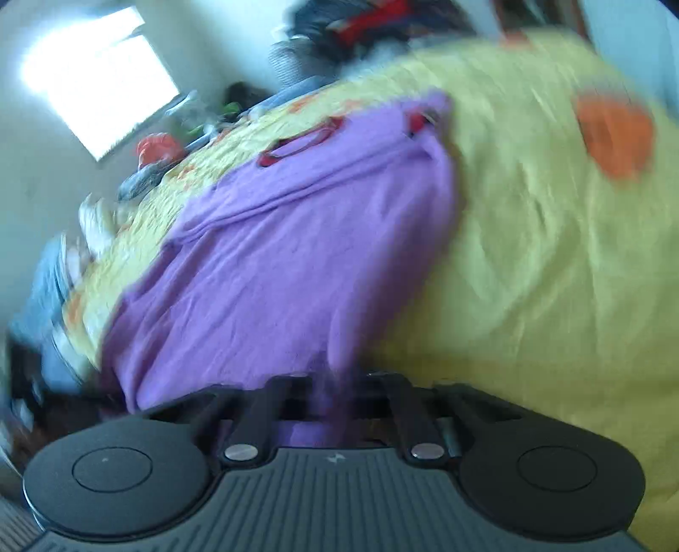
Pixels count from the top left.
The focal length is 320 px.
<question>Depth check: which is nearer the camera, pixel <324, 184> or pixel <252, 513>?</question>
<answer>pixel <252, 513></answer>
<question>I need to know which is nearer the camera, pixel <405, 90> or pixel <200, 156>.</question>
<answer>pixel <405, 90></answer>
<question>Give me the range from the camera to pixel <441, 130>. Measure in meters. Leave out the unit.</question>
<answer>0.285</answer>
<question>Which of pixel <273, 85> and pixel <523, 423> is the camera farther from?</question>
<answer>pixel <273, 85></answer>
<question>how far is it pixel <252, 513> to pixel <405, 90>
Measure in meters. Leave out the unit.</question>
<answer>0.580</answer>
